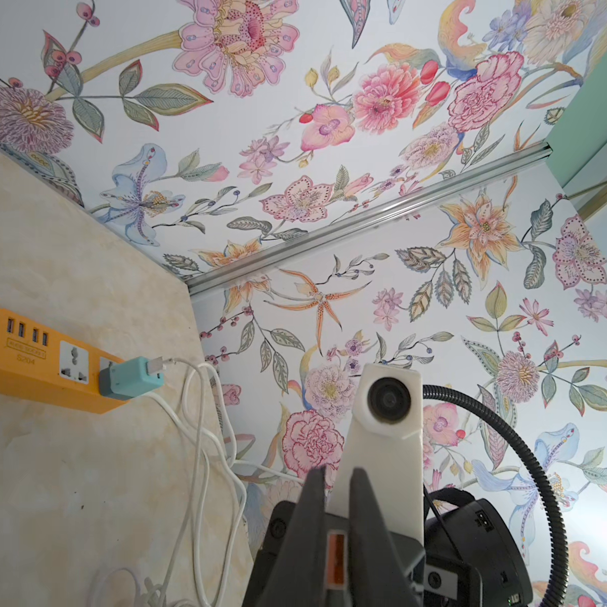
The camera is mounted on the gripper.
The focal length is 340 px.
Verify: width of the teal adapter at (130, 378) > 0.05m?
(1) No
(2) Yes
1
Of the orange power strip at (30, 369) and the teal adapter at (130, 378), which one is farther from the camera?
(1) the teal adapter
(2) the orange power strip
1
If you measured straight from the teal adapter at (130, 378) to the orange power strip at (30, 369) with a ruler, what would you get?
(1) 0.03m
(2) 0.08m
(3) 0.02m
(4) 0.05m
2
